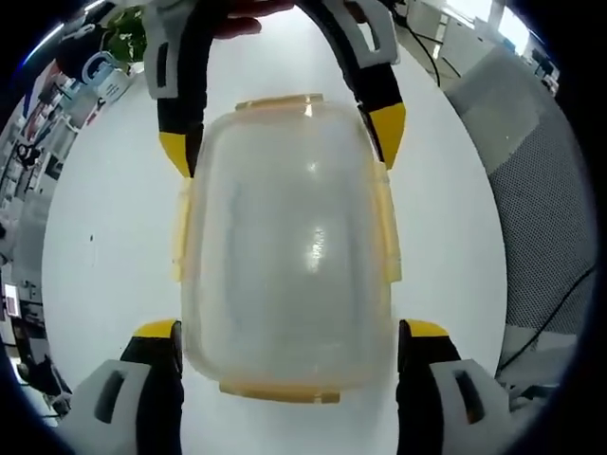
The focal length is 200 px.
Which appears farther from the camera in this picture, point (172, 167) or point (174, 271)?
point (172, 167)

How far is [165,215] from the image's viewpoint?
0.189m

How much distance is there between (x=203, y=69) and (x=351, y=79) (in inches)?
3.16

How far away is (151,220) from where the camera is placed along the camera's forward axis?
0.191 meters

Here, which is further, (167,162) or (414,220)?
(167,162)

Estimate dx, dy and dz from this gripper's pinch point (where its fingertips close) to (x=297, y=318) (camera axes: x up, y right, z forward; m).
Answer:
(-0.013, 0.001, 0.011)

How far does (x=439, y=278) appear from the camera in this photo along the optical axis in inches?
5.67

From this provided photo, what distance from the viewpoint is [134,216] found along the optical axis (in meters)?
0.197

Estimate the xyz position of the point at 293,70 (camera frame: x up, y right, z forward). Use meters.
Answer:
(0.238, -0.009, 0.231)

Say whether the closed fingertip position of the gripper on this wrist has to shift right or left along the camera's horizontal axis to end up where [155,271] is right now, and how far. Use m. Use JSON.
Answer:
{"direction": "left", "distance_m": 0.155}

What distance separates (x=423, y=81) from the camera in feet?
0.689

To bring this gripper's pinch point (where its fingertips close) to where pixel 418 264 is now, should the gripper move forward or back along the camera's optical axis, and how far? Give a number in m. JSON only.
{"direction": "forward", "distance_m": 0.026}

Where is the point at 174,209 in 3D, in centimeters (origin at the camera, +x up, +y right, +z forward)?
(2.3, -13.7, 19.0)

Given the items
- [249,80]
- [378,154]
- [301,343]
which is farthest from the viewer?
[249,80]

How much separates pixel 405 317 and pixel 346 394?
84mm

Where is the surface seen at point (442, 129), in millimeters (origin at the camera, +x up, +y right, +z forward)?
(127, 181, 183)

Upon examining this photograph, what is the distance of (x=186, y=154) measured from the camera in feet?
0.350

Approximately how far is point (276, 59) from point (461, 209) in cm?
35.0

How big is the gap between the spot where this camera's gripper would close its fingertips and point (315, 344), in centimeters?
3.5

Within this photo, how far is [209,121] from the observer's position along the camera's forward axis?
0.219 metres

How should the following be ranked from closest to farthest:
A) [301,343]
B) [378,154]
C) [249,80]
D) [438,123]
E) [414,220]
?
[378,154]
[301,343]
[414,220]
[438,123]
[249,80]

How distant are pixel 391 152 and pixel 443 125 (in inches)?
7.11

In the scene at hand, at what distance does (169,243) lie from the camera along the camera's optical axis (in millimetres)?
180

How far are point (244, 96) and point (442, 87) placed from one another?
1.046 ft

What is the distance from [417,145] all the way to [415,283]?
146mm

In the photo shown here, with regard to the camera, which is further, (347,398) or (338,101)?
(338,101)

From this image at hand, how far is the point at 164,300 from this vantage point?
0.541ft
